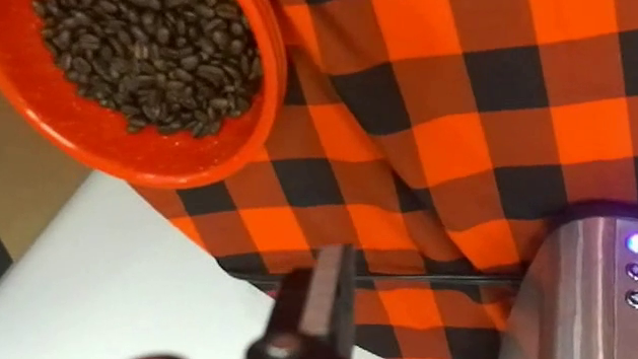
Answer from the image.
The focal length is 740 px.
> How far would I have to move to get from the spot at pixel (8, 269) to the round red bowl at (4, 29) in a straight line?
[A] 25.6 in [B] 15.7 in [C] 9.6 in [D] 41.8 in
[A] 25.6 in
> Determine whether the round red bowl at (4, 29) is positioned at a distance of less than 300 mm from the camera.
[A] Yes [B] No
[B] No
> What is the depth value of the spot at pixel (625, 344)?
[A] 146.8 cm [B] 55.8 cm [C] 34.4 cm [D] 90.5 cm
[C] 34.4 cm
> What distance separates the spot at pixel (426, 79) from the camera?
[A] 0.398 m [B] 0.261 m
[A] 0.398 m
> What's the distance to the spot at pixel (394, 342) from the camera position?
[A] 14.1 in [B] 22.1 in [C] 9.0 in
[B] 22.1 in
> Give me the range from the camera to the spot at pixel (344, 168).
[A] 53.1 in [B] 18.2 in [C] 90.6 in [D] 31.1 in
[B] 18.2 in
